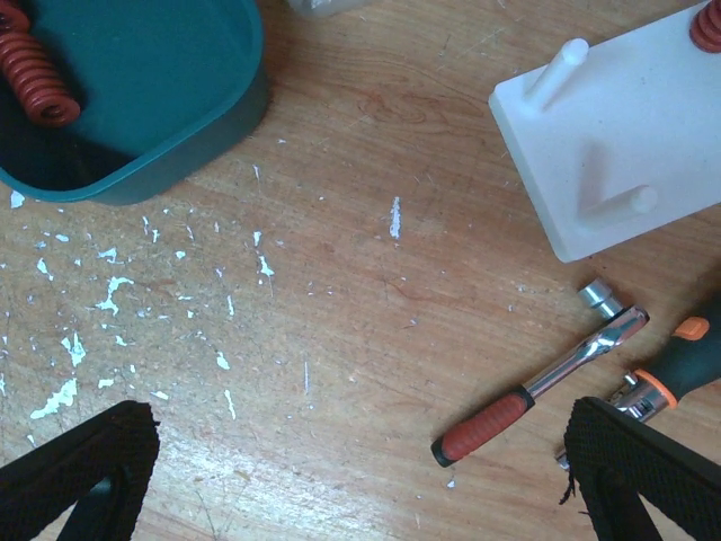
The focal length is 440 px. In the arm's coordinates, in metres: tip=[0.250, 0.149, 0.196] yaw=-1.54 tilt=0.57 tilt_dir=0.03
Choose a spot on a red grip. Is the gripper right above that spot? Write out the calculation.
Red grip: pixel (469, 434)
Going straight down, the gripper lands at: (364, 349)
Error right in the image ≈ 0.061 m
Error up in the image ≈ -0.048 m
Image right, in the arm's axes = (cos(yaw), sin(yaw)) = (cos(-1.54), sin(-1.54)) = (0.031, -1.000)
Image up, in the arm's axes = (-sin(yaw), cos(yaw)) = (1.000, 0.031)
Move = error right × image right + error up × image up = 0.061 × (0.031, -1.000) + (-0.048) × (1.000, 0.031) = (-0.046, -0.062) m
Goal = tip + move = (0.250, 0.149) + (-0.046, -0.062) = (0.204, 0.087) m
Distance to move = √((-0.046)² + (-0.062)²) = 0.077 m
Lined up (within 0.02 m)? 0.077 ≥ 0.02, so no
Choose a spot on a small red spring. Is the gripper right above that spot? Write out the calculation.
Small red spring: pixel (28, 70)
Going straight down, the gripper lands at: (364, 349)
Error right in the image ≈ -0.204 m
Error up in the image ≈ 0.171 m
Image right, in the arm's axes = (cos(yaw), sin(yaw)) = (cos(-1.54), sin(-1.54)) = (0.031, -1.000)
Image up, in the arm's axes = (-sin(yaw), cos(yaw)) = (1.000, 0.031)
Move = error right × image right + error up × image up = -0.204 × (0.031, -1.000) + 0.171 × (1.000, 0.031) = (0.165, 0.209) m
Goal = tip + move = (0.250, 0.149) + (0.165, 0.209) = (0.415, 0.358) m
Distance to move = √(0.165² + 0.209²) = 0.266 m
Lined up (within 0.02 m)? 0.266 ≥ 0.02, so no
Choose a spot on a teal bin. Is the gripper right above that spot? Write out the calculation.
Teal bin: pixel (166, 79)
Going straight down, the gripper lands at: (364, 349)
Error right in the image ≈ -0.132 m
Error up in the image ≈ 0.179 m
Image right, in the arm's axes = (cos(yaw), sin(yaw)) = (cos(-1.54), sin(-1.54)) = (0.031, -1.000)
Image up, in the arm's axes = (-sin(yaw), cos(yaw)) = (1.000, 0.031)
Move = error right × image right + error up × image up = -0.132 × (0.031, -1.000) + 0.179 × (1.000, 0.031) = (0.175, 0.138) m
Goal = tip + move = (0.250, 0.149) + (0.175, 0.138) = (0.425, 0.287) m
Distance to move = √(0.175² + 0.138²) = 0.223 m
Lined up (within 0.02 m)? 0.223 ≥ 0.02, so no
